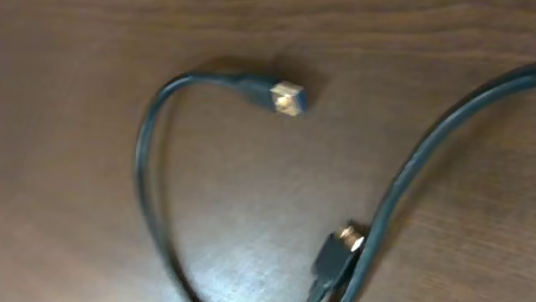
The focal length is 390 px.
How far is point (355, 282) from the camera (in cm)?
16.8
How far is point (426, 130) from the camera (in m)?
0.144
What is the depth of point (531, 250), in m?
0.130
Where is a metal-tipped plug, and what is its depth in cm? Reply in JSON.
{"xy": [290, 100], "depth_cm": 16.5}
